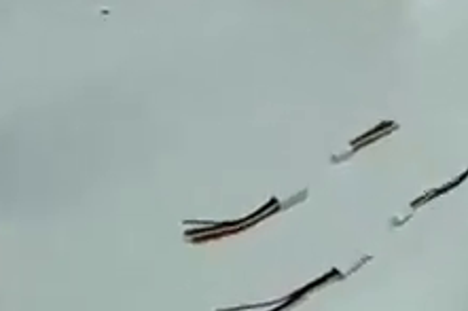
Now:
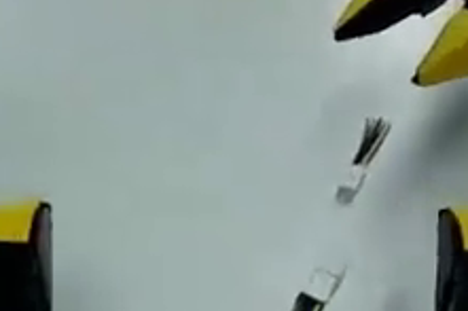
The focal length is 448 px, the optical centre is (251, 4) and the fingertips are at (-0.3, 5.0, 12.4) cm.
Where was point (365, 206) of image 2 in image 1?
[350, 173]
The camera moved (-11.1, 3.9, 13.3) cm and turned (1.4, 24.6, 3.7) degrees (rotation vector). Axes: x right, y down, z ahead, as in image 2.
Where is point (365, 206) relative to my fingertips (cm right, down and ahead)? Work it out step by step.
Same point in image 1: (350, 173)
Lens distortion: significant, but it mostly cancels in the depth
Corrected for the turn = (350, 173) rotated by (-1.4, -24.6, -3.7) degrees = (166, 184)
Shift in x = 166 − 365 = -199 px
Pixels from centre = 166 − 251 = -85 px
Depth = (focal length × move right − pixels from centre × move ahead) / shift = (448 × (-11.1) − (-85) × 13.3) / (-199) = (-4972.8 − (-1130.5)) / (-199) = -3842.3 / (-199) = 19.3 cm
Right of the camera ≈ 5.4 cm
Down from the camera ≈ 9.6 cm
Offset = (right, down, depth) − fingertips = (5.4, 9.6, 19.3) − (-0.3, 5.0, 12.4) = (5.7, 4.6, 6.9) cm
Would closing now pinch that exact spot? no
